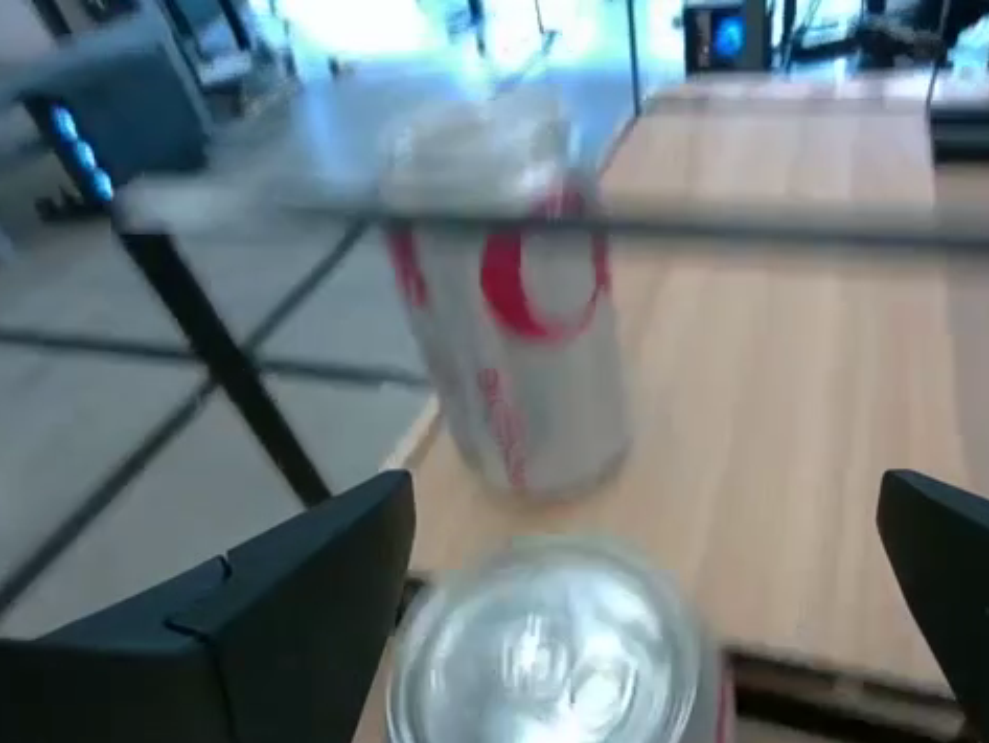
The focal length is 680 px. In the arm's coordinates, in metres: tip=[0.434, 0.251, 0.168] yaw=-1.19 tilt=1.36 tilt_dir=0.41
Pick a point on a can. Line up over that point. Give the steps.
Can: at (559, 658)
Going straight down, the gripper lands at: (658, 572)
Error right in the image ≈ -0.017 m
Error up in the image ≈ -0.014 m
Image right, in the arm's axes = (cos(yaw), sin(yaw)) = (cos(-1.19), sin(-1.19)) = (0.372, -0.928)
Image up, in the arm's axes = (-sin(yaw), cos(yaw)) = (0.928, 0.372)
Move = error right · image right + error up · image up = -0.017 · (0.372, -0.928) + (-0.014) · (0.928, 0.372) = (-0.019, 0.011) m
Target = tip + move = (0.434, 0.251) + (-0.019, 0.011) = (0.415, 0.262) m
Length of the move = √((-0.019)² + 0.011²) = 0.022 m
Lined up before moving (within 0.02 m)? 0.022 ≥ 0.02, so no
